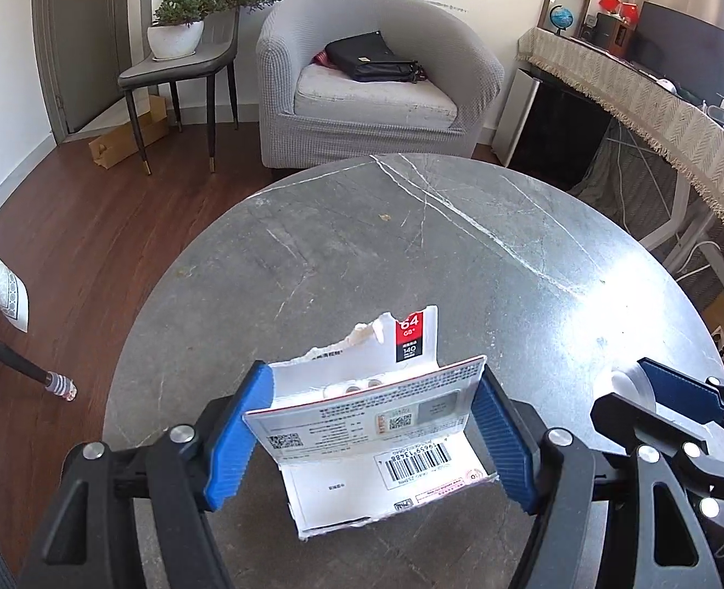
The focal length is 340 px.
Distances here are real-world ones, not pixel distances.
**Question:** I'm wondering how far the point at column 509, row 292 is from the point at column 436, row 478.
**Answer:** about 0.136m

**Question:** Out of the point at column 253, row 45 and the point at column 587, row 77, which one is the farther away?
**Answer:** the point at column 253, row 45

**Question:** Depth check: is the point at column 436, row 478 in front of the point at column 556, row 75 from the camera's point of view? Yes or no?
**Answer:** yes

**Question:** Distance of the point at column 320, row 214 from the lens?
**Answer:** about 0.229m

**Question:** Which of these two is further from the camera: the point at column 509, row 292, the point at column 649, row 361?
**Answer:** the point at column 509, row 292

**Question:** Kindly provide the distance between the point at column 320, row 214 and the point at column 556, row 75.
**Answer:** about 1.353m

